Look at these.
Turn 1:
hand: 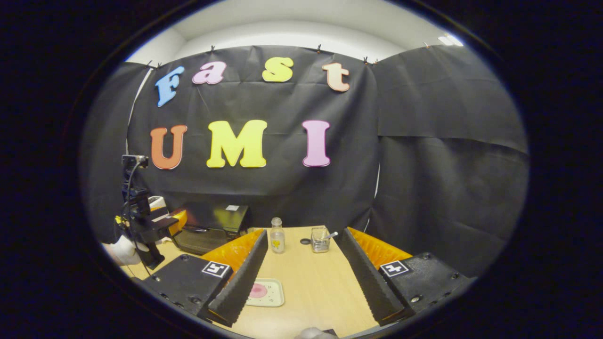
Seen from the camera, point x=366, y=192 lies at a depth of 903 mm.
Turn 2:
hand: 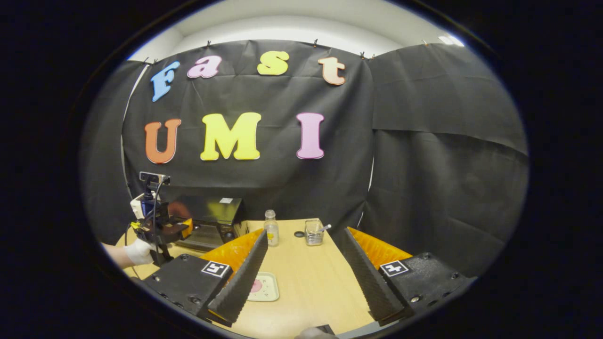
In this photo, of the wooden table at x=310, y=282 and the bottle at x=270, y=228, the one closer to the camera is the wooden table.
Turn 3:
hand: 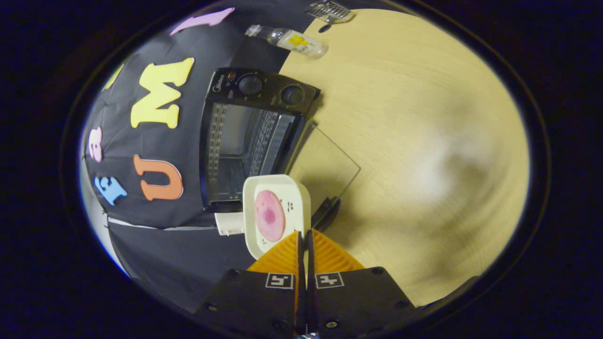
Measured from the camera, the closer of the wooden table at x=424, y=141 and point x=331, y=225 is the wooden table at x=424, y=141.
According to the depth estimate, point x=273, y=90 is 193 mm from the camera.
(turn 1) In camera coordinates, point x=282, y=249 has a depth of 540 mm.
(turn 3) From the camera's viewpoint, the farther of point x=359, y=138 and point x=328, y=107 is point x=328, y=107.
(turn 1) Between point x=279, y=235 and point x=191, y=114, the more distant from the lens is point x=191, y=114.
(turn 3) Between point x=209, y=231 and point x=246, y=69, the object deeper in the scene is point x=209, y=231.
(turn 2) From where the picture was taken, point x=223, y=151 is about 737 mm away.
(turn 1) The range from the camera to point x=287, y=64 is 747 mm.
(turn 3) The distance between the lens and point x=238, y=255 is 660 mm.
